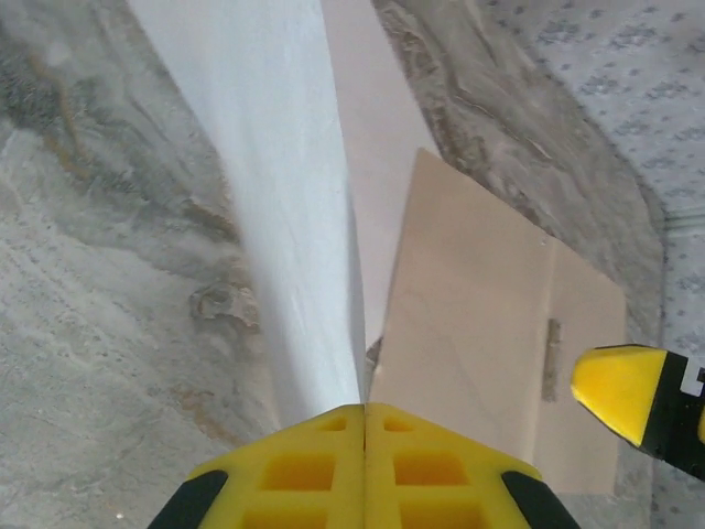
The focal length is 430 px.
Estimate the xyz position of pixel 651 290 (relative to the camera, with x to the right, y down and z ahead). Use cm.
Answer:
(52.6, 4.5, 76.6)

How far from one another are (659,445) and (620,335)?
48.0 centimetres

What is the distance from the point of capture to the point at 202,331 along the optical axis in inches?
11.04

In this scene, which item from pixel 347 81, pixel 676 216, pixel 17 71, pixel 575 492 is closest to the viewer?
pixel 17 71

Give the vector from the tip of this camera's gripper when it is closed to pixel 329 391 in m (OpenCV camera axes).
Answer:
(-0.022, 0.058, 0.223)

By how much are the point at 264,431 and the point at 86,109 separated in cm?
23.2

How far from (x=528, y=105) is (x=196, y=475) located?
59.3 cm

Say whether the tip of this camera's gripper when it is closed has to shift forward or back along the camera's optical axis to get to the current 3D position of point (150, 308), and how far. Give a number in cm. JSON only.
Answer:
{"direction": "forward", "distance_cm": 16.9}

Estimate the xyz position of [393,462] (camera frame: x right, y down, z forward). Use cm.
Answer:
(0.6, 3.1, 6.7)

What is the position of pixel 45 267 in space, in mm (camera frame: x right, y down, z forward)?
(-169, 1, 231)

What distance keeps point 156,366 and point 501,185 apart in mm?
405

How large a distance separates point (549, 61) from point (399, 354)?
46.8cm

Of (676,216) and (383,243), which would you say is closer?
(383,243)

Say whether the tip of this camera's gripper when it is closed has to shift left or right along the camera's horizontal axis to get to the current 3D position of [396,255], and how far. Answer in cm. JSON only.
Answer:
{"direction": "right", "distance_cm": 3.3}

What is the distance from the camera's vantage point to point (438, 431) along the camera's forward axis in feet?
0.25

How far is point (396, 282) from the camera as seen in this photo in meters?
0.39

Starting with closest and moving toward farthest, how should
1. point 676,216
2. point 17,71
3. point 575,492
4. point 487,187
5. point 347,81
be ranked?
point 17,71, point 347,81, point 487,187, point 575,492, point 676,216

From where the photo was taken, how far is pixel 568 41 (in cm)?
54.9

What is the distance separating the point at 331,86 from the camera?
35.1 cm

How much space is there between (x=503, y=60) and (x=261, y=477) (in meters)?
0.57

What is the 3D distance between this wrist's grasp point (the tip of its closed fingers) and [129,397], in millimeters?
213

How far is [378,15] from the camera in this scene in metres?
0.40

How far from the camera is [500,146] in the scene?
504mm

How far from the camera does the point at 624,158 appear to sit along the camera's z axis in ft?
2.41

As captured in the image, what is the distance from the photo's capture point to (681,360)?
25.3cm

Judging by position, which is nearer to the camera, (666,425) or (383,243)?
(666,425)
